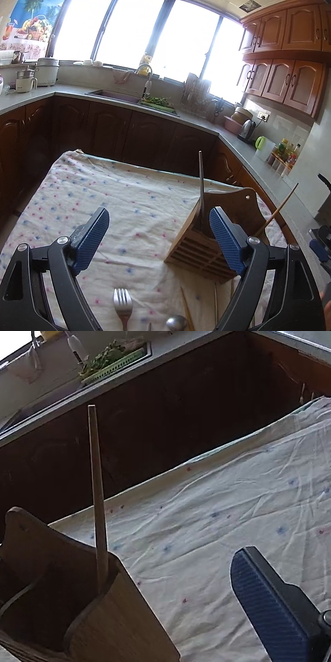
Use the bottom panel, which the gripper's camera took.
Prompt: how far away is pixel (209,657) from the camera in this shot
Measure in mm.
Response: 274

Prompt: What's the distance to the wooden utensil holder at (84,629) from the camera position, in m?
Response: 0.180

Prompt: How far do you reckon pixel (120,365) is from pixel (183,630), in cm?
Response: 114.4

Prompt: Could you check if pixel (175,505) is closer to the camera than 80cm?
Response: Yes

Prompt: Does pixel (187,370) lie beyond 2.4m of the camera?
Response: No

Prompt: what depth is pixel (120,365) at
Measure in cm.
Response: 123.9

